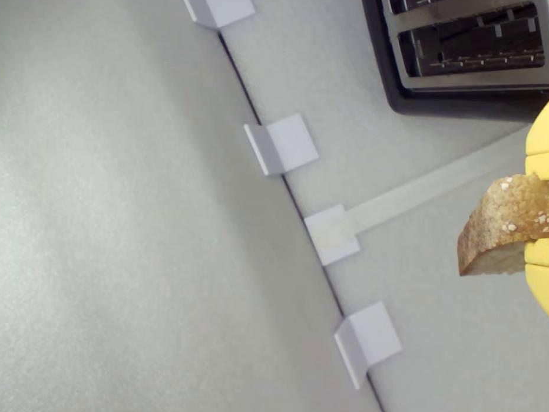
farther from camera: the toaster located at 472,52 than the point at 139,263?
Yes.
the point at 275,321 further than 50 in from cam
No.
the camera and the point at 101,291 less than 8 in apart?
No.
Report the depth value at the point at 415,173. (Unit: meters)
0.659
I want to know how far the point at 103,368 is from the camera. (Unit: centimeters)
37.8
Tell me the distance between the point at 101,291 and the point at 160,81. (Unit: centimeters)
26.0
